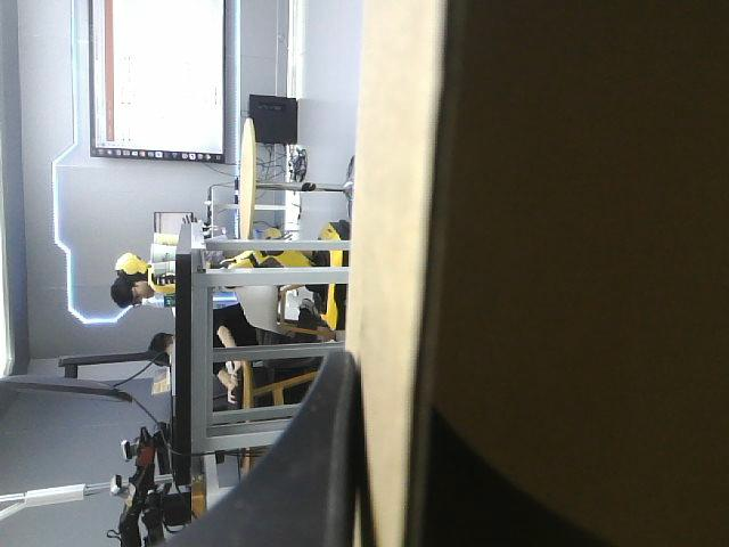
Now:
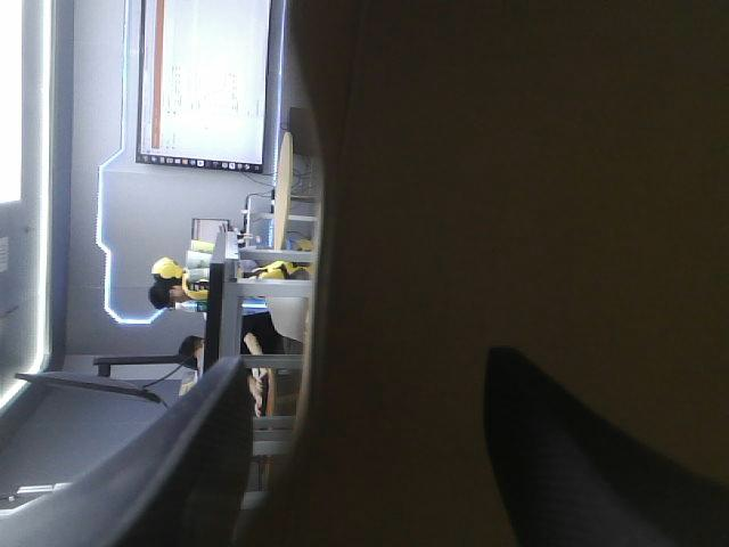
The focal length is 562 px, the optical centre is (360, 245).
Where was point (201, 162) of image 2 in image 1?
[159, 153]
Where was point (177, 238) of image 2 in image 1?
[138, 233]
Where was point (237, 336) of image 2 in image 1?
[209, 329]
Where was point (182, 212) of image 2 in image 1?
[143, 206]
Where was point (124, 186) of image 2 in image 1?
[80, 182]
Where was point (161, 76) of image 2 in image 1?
[112, 66]
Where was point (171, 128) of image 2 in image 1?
[126, 119]
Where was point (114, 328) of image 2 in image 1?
[79, 329]
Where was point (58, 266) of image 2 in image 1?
[15, 268]
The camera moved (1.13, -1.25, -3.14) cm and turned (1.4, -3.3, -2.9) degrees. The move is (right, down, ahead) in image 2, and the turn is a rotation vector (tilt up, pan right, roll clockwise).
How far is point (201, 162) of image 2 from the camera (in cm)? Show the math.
Match in image 1: (159, 153)
Lens distortion: small
With the camera's turn undone = (159, 153) rotated by (-1.4, 3.3, 2.9) degrees = (200, 160)
Parallax in y = 160 - 162 = -2 px, too small to triangulate
Depth by eye: about 666.8 cm
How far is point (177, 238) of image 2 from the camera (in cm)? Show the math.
Match in image 1: (138, 233)
Lens distortion: small
With the camera's turn undone = (138, 233) rotated by (-1.4, 3.3, 2.9) degrees = (175, 237)
Parallax in x = 175 - 177 = -2 px, too small to triangulate
Depth by eye: about 646.5 cm
